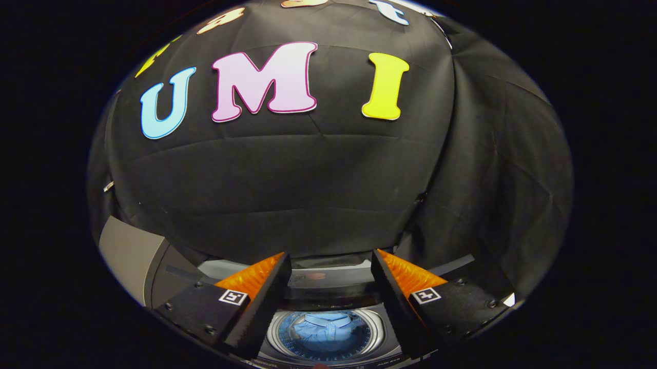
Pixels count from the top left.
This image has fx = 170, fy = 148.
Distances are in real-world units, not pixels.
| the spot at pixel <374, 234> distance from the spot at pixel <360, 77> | 72 centimeters |
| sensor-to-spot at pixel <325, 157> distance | 51 centimeters |
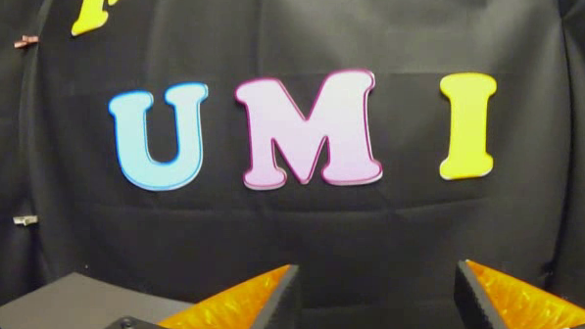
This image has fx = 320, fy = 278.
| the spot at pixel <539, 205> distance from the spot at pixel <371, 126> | 48 centimeters |
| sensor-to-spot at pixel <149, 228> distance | 79 centimeters |
